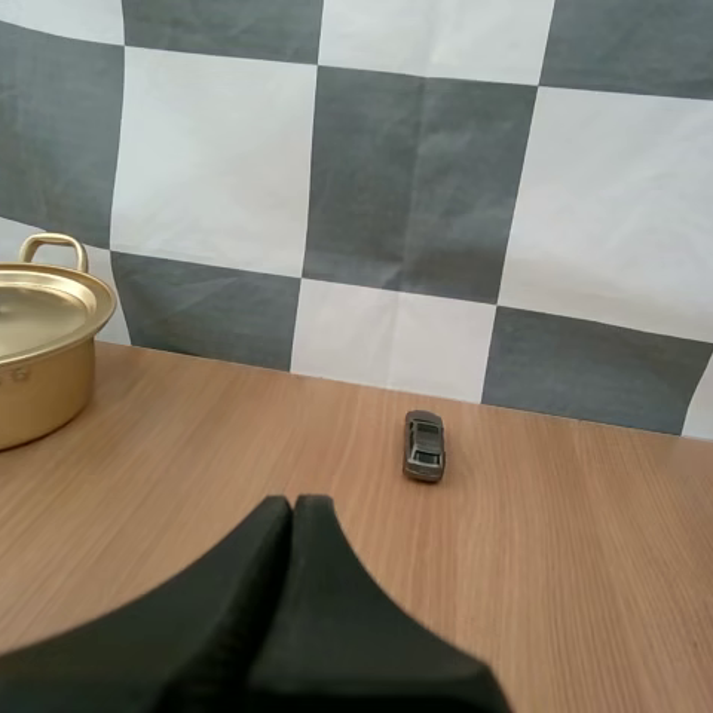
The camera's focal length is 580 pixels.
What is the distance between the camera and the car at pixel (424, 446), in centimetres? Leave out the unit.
36.7

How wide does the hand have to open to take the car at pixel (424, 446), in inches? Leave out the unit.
1.0

